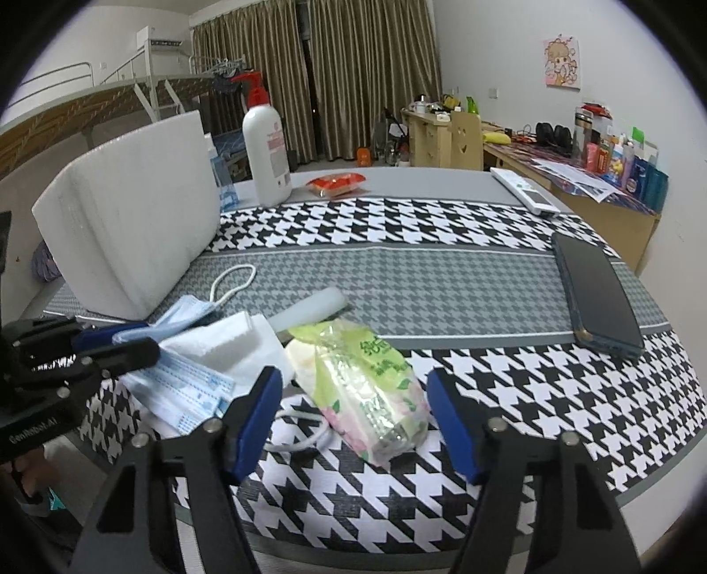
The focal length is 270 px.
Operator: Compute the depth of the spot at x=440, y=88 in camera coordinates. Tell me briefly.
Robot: That's 2580 mm.
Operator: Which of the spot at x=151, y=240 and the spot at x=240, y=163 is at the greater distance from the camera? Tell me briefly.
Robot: The spot at x=240, y=163 is the farther one.
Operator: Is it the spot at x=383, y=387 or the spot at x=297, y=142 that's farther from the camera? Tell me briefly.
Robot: The spot at x=297, y=142 is the farther one.
